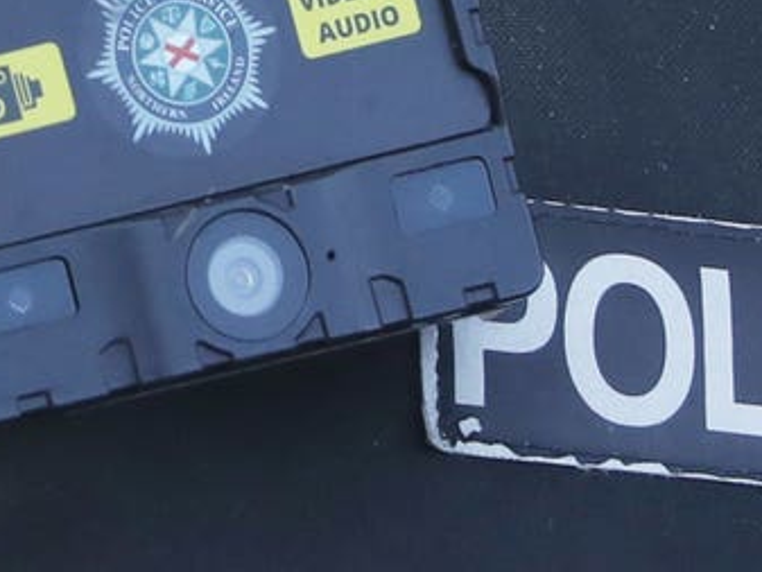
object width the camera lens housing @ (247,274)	1.8 cm.
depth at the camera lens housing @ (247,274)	62.3 cm.
